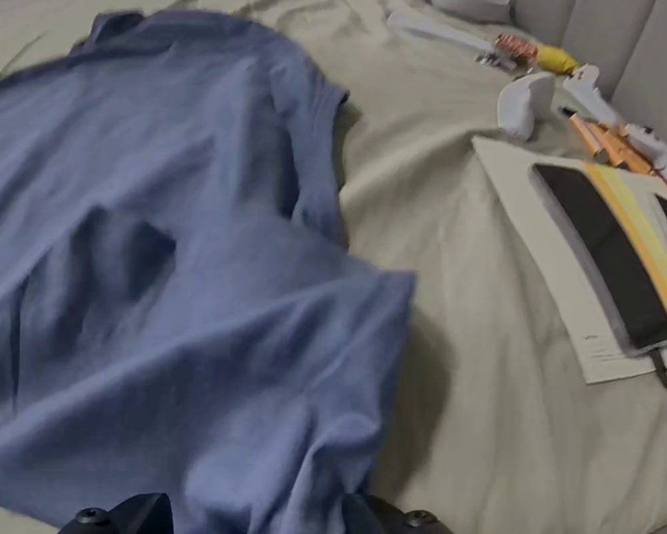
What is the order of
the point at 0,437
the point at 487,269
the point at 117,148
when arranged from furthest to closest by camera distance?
the point at 117,148 > the point at 487,269 > the point at 0,437

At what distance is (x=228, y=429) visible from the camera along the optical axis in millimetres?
159

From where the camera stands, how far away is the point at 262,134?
9.51 inches

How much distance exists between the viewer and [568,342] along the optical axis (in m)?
0.200

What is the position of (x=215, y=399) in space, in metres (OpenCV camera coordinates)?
(-0.054, 0.061, 0.164)

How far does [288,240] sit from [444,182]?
0.134 m

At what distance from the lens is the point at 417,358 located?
0.173 meters

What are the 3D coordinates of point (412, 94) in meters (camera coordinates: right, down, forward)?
(0.078, -0.163, 0.342)

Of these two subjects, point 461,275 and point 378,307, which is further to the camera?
point 461,275

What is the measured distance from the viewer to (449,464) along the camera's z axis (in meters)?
0.144

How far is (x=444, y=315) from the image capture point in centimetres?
19.1

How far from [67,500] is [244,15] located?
0.559 metres

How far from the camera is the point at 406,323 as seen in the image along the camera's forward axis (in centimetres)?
18.3

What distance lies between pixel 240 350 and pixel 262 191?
0.089m

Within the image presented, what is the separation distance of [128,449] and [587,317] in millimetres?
278

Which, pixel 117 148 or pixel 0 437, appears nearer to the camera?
pixel 0 437

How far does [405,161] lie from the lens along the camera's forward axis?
0.874ft

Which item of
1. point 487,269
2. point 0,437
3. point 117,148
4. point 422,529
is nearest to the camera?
point 422,529

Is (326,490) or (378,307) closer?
(326,490)

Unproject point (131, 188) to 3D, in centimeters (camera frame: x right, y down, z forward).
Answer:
(-11.6, -5.1, 20.3)

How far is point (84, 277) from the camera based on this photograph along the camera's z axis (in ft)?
0.516

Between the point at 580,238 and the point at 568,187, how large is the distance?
0.190 ft

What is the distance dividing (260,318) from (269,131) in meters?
0.138
